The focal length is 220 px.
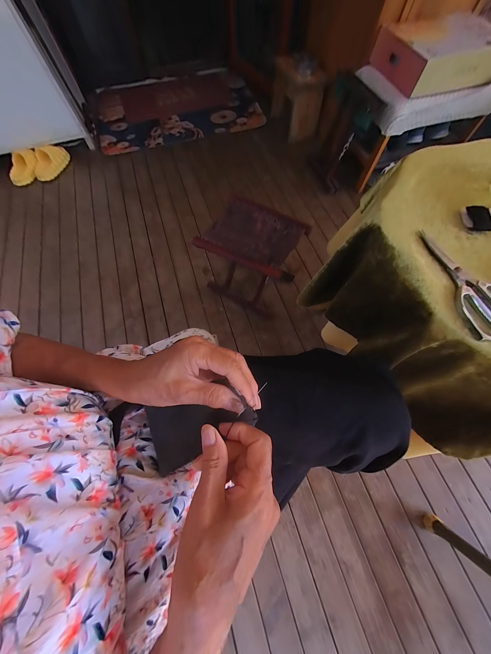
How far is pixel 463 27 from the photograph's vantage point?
2.784 ft

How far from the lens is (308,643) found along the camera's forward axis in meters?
0.573

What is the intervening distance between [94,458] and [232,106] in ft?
5.895

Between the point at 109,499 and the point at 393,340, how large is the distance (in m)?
0.425

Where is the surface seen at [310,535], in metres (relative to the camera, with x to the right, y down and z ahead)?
(0.192, 0.614, 0.653)

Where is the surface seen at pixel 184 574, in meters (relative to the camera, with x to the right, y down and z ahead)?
(-0.040, 0.162, 0.145)

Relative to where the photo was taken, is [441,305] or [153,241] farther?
[153,241]

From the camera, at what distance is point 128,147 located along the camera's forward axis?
1.099m

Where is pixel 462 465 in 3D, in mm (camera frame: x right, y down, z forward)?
(691, 442, 706)

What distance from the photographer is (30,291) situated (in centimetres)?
90.1

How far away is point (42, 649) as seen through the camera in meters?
0.130

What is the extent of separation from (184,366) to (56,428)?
0.113m

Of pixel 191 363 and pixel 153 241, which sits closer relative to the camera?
pixel 191 363

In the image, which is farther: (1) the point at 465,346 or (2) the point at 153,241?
(2) the point at 153,241

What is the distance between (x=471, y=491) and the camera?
677mm

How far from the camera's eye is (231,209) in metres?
0.734

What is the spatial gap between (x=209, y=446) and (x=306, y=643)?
835mm

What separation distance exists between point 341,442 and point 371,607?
0.715m

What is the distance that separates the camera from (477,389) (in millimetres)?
358

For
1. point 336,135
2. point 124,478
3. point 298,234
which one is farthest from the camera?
point 336,135

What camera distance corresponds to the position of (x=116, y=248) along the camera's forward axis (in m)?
0.991

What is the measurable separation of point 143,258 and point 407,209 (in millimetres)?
925

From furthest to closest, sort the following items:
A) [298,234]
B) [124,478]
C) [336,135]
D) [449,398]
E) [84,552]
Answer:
1. [336,135]
2. [298,234]
3. [449,398]
4. [124,478]
5. [84,552]
